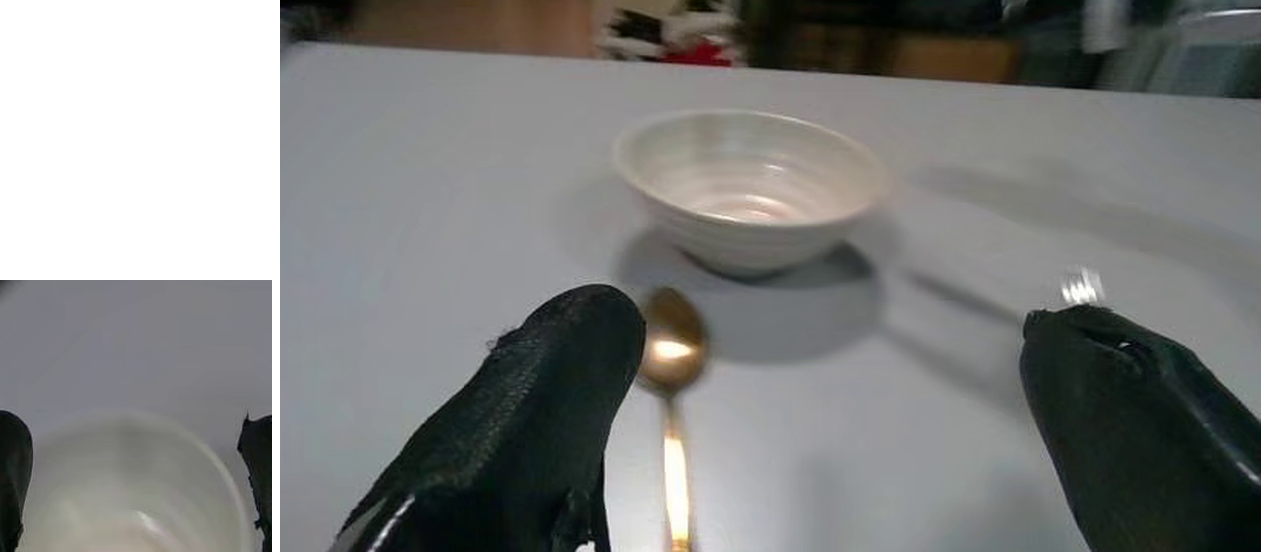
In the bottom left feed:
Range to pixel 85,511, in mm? 264 mm
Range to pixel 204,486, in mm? 228 mm
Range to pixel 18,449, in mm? 92 mm
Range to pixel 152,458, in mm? 246 mm
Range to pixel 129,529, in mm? 256 mm
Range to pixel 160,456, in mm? 243 mm
